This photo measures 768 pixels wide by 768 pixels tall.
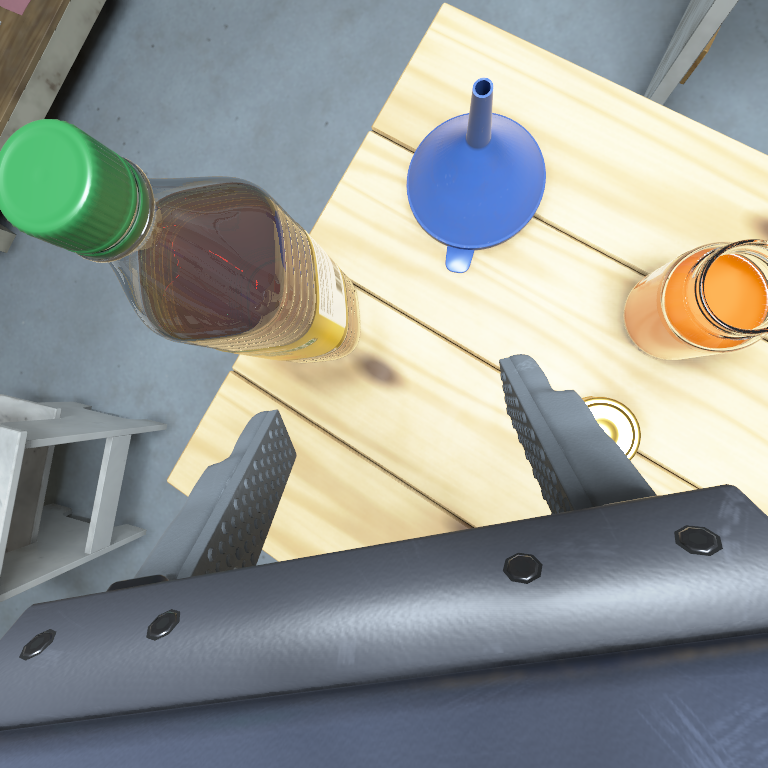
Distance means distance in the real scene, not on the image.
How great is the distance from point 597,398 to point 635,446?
46mm

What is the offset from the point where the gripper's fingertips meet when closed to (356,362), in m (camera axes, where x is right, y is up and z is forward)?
(-0.027, 0.028, 0.247)

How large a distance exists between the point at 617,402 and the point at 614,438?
0.028m

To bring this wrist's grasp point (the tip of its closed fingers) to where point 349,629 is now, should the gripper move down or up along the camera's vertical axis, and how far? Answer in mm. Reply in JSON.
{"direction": "down", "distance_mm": 21}

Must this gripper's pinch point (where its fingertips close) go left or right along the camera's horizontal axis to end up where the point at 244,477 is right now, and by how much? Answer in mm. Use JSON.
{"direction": "left", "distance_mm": 40}

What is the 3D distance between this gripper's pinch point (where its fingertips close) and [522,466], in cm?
25.8

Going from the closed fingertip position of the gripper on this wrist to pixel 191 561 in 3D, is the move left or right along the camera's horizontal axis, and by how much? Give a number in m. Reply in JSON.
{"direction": "left", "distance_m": 0.043}

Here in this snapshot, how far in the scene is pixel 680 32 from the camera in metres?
1.044

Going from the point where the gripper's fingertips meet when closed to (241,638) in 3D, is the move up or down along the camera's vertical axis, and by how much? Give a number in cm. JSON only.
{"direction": "down", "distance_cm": 2.4}

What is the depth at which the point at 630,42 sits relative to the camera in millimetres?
1200

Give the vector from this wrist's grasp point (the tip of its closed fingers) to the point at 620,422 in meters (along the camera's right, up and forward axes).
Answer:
(0.182, -0.021, 0.201)

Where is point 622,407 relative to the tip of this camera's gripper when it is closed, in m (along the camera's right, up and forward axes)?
(0.183, -0.010, 0.200)

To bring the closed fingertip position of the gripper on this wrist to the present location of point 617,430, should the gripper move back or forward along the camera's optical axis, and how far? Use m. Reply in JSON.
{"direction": "forward", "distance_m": 0.201}

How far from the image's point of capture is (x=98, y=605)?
0.072 metres

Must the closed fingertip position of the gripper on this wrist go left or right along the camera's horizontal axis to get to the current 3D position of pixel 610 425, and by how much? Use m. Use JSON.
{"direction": "right", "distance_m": 0.175}

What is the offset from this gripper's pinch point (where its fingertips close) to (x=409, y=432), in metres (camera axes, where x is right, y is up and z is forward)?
(0.019, -0.033, 0.239)

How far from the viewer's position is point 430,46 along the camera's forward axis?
0.397m

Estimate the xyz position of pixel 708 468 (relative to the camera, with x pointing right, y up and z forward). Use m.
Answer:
(0.255, -0.066, 0.358)

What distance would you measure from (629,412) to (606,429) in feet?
0.071

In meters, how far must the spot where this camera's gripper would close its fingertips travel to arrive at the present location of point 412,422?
0.241
